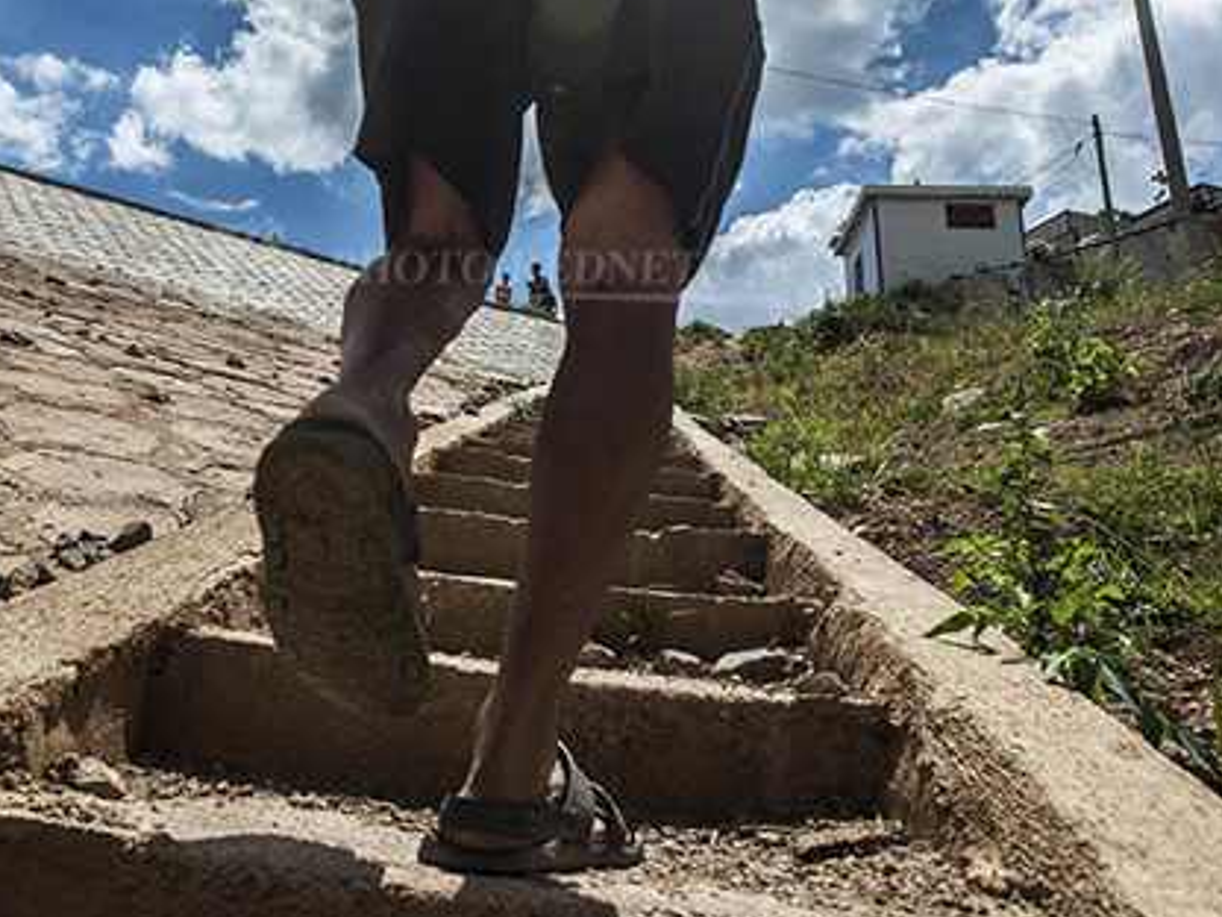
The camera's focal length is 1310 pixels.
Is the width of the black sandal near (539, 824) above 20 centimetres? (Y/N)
N
